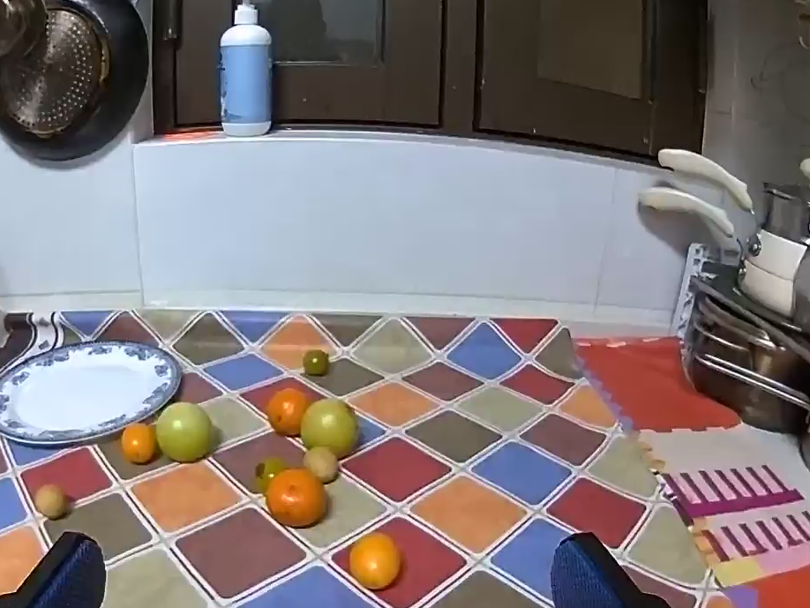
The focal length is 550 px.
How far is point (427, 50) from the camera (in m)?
0.577
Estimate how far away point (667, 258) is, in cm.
62.0
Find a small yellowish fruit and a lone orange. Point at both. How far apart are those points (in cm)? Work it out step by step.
Small yellowish fruit: pixel (49, 501), depth ≈ 36.1 cm
Lone orange: pixel (376, 559), depth ≈ 31.9 cm
Offset across the image ≈ 23.8 cm
Depth offset = 36.1 - 31.9 = 4.2 cm
Distance = √(offset across the image² + depth offset²) = √(23.8² + 4.2²) = 24.2 cm
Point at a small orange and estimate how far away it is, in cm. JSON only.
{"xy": [138, 442], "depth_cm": 42.8}
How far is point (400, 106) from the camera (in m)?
0.612
